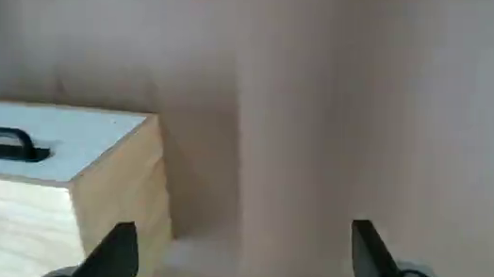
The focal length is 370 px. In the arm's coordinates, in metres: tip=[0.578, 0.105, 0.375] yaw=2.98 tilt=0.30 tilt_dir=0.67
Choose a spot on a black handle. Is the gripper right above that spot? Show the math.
Black handle: at (23, 152)
Spot straight below the gripper: (318, 45)
Offset right in the picture ≈ -0.352 m
Offset up in the picture ≈ -0.114 m
Picture right, in the arm's axes = (cos(yaw), sin(yaw)) = (cos(2.98), sin(2.98)) = (-0.987, 0.161)
Picture up, in the arm's axes = (-sin(yaw), cos(yaw)) = (-0.161, -0.987)
Move = offset right × picture right + offset up × picture up = -0.352 × (-0.987, 0.161) + (-0.114) × (-0.161, -0.987) = (0.366, 0.056) m
Goal = tip + move = (0.578, 0.105) + (0.366, 0.056) = (0.944, 0.161) m
Distance to move = √(0.366² + 0.056²) = 0.370 m
Lined up (within 0.02 m)? 0.370 ≥ 0.02, so no
